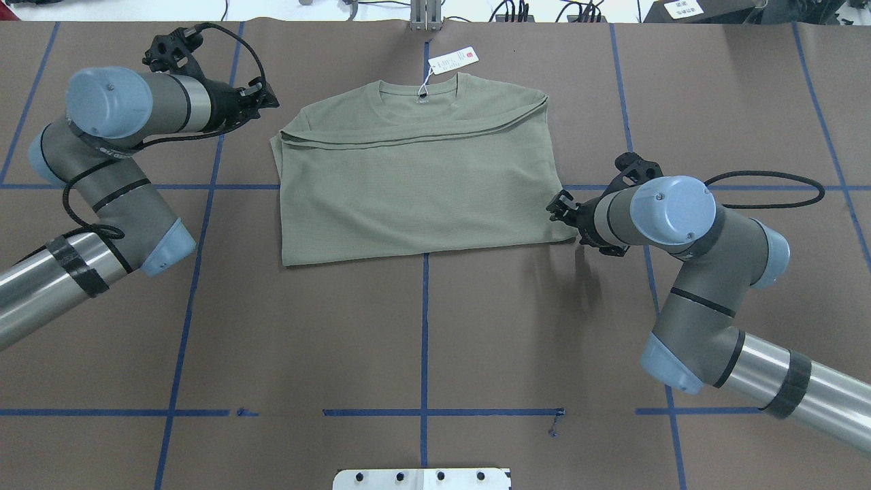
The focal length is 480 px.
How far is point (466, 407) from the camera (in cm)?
76.0
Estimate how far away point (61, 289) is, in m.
0.55
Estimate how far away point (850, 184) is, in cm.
90.8
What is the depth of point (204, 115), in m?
0.64
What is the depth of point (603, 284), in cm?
83.2
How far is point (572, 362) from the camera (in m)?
0.79
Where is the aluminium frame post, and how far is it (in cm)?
(425, 15), 99.2 cm
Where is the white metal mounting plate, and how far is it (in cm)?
(461, 478), 70.9 cm
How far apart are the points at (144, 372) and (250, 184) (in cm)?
36.6
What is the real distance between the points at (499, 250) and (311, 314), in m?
0.35
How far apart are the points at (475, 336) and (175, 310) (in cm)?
51.4
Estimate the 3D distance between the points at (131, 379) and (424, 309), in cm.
48.6
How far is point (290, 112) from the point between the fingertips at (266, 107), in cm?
12.9
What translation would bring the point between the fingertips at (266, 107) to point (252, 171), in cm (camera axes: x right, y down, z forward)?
-5.4, 10.1, 7.4
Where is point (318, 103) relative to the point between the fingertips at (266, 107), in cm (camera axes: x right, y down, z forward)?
5.7, -4.6, 13.1
